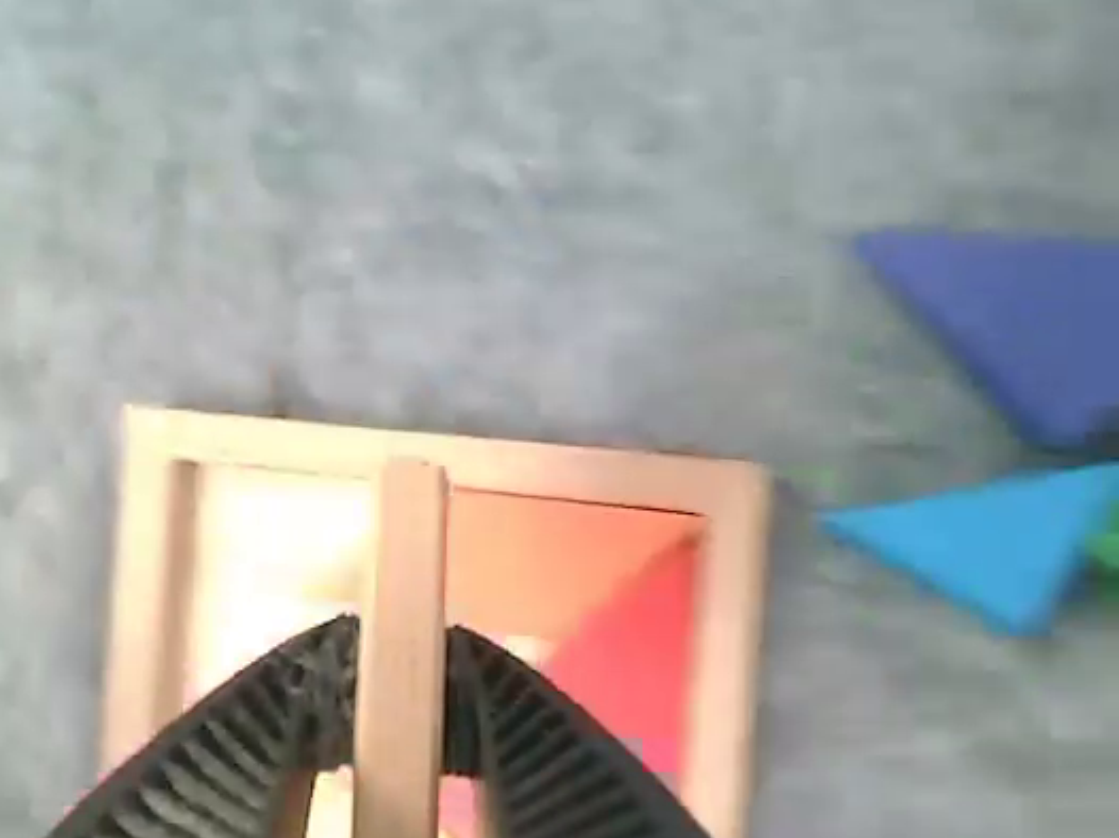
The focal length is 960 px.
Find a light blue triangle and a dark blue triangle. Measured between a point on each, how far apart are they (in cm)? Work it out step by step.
Light blue triangle: pixel (992, 537), depth ≈ 15.7 cm
Dark blue triangle: pixel (1015, 311), depth ≈ 15.8 cm
Gap across the image ≈ 3.7 cm
Depth gap = 15.8 - 15.7 = 0.1 cm
Distance = sqrt(gap across the image^2 + depth gap^2) = sqrt(3.7^2 + 0.1^2) = 3.7 cm
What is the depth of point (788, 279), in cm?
17.4
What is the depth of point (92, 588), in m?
0.203
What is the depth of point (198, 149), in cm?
19.7
